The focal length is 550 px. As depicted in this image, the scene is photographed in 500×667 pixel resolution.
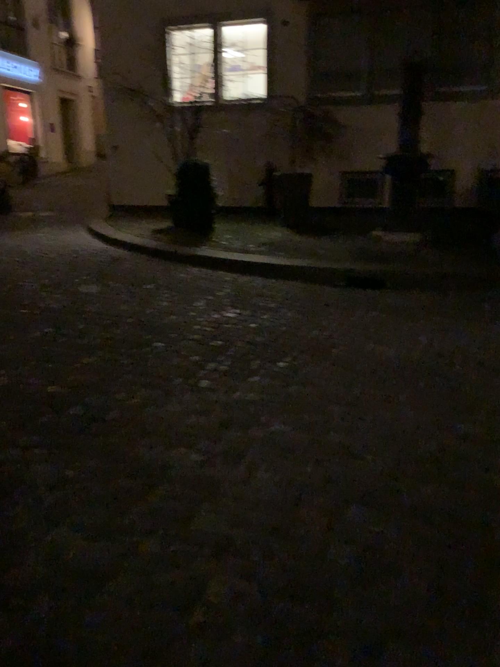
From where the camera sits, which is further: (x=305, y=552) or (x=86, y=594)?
(x=305, y=552)

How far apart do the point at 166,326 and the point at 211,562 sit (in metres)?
2.51

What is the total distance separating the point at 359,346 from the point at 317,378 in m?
0.60

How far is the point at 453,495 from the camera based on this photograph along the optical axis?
211 cm

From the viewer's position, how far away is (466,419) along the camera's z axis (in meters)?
2.68

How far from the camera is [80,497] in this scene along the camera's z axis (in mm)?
2133

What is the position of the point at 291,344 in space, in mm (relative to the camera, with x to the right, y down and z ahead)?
(288, 120, 3732)

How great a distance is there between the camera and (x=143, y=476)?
227cm

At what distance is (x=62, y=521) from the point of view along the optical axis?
2.02m

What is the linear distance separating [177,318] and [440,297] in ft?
7.59

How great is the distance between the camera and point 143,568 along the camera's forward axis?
70.0 inches

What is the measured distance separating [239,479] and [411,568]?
75 centimetres

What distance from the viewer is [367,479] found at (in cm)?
223

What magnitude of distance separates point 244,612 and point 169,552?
34cm

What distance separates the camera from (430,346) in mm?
3650

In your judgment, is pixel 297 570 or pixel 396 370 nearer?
pixel 297 570

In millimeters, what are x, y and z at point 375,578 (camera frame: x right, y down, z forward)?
(396, 791, 1737)

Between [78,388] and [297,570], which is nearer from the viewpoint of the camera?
[297,570]

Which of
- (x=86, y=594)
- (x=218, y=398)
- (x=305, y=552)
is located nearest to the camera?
(x=86, y=594)

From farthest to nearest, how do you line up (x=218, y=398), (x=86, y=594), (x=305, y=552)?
(x=218, y=398), (x=305, y=552), (x=86, y=594)

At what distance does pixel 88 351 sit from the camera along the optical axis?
362 centimetres

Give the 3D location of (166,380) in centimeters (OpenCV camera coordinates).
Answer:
(-47, 31, 319)

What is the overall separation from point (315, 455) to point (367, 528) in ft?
1.66
